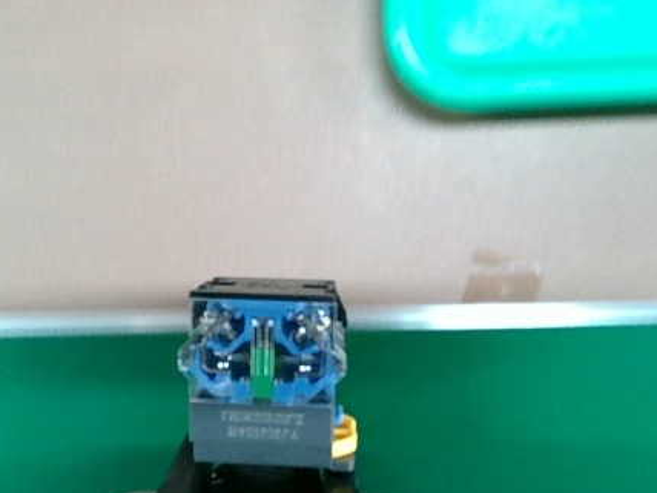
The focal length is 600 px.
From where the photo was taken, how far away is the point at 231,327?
0.411 feet

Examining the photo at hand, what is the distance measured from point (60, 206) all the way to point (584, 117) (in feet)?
0.714

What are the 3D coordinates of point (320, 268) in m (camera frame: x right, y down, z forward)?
(-0.004, 0.009, 0.246)

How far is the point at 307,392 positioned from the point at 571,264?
0.158 metres

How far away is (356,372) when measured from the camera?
176mm

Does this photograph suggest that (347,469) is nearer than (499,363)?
Yes

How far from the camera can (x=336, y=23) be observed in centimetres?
23.9

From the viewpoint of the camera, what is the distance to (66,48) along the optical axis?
0.244m

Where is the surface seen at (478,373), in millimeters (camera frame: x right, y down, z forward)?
(44, 37, 175)

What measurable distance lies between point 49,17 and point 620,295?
0.855ft

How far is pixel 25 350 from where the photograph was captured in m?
0.178

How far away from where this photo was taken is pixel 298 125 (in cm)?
24.2

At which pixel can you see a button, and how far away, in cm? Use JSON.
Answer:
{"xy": [263, 378], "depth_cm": 12.4}

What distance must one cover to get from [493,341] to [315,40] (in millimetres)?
139

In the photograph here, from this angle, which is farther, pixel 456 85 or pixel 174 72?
pixel 174 72

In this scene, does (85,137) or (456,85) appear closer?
(456,85)

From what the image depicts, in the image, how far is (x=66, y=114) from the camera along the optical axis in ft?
0.805

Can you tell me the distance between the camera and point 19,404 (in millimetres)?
179
